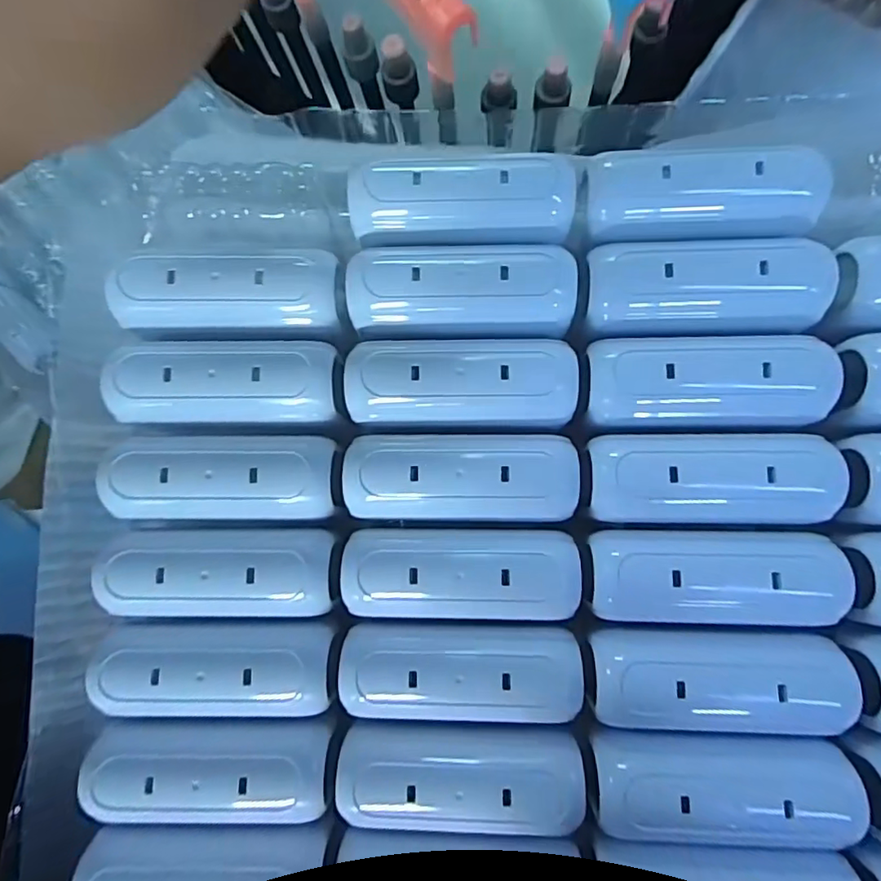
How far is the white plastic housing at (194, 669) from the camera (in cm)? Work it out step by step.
Edges: (86, 671), (327, 669)
Real size ≈ 7.7 cm
Size in pixels = √((327 − 86)² + (671 − 669)²) = 241 px
Focal length ≈ 560 px
Depth = focal length × real size ÷ size in pixels = 560 × 7.7 ÷ 241 = 17.9 cm
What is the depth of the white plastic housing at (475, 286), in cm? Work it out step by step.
Edges: (344, 292), (577, 292)
Real size ≈ 7.8 cm
Size in pixels = 577 − 344 = 233 px
Depth = focal length × real size ÷ size in pixels = 560 × 7.8 ÷ 233 = 18.7 cm
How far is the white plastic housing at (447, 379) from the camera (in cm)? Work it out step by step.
Edges: (343, 384), (578, 384)
Real size ≈ 7.7 cm
Size in pixels = 578 − 343 = 235 px
Depth = focal length × real size ÷ size in pixels = 560 × 7.7 ÷ 235 = 18.3 cm
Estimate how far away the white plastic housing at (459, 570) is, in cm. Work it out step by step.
Edges: (340, 576), (581, 576)
Real size ≈ 7.7 cm
Size in pixels = 581 − 340 = 241 px
Depth = focal length × real size ÷ size in pixels = 560 × 7.7 ÷ 241 = 17.9 cm
